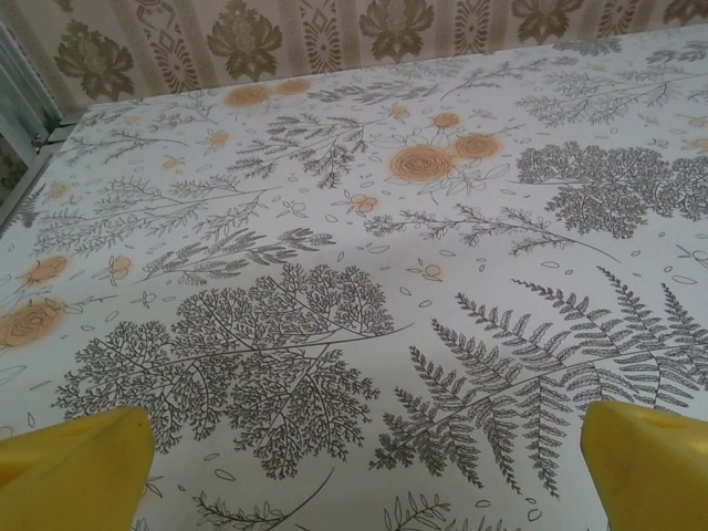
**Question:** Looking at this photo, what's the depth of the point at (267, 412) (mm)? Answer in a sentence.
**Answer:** The depth is 180 millimeters.

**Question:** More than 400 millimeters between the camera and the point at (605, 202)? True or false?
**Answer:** False.

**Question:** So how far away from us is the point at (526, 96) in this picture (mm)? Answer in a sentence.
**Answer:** That's 330 millimeters.

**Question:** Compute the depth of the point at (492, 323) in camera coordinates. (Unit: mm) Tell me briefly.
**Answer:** 198 millimeters from the camera.

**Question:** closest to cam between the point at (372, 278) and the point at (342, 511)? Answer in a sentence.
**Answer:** The nearer one is the point at (342, 511).

